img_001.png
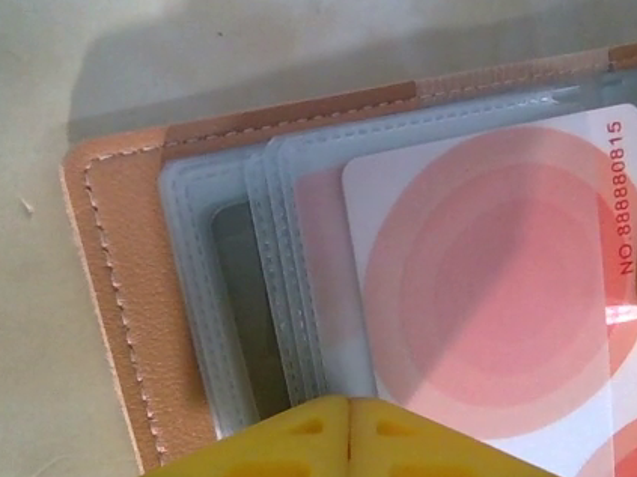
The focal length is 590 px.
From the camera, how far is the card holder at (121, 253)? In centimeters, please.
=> About 8.7 cm
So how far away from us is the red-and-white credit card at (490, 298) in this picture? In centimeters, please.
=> About 9.9 cm
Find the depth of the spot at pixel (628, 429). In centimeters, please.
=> About 11.1 cm
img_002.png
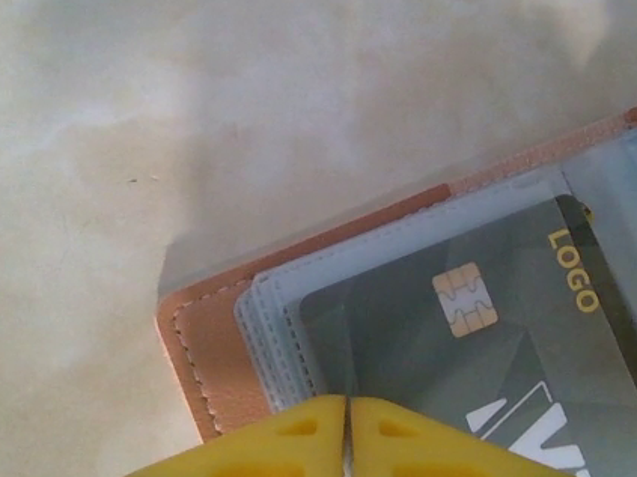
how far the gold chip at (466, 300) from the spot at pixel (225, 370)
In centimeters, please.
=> About 4.2 cm
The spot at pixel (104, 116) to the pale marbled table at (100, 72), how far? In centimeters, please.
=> About 0.8 cm
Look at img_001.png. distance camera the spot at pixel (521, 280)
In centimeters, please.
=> About 10.0 cm
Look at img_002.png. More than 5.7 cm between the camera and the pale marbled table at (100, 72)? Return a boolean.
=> True
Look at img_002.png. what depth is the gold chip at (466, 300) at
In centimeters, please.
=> About 10.1 cm
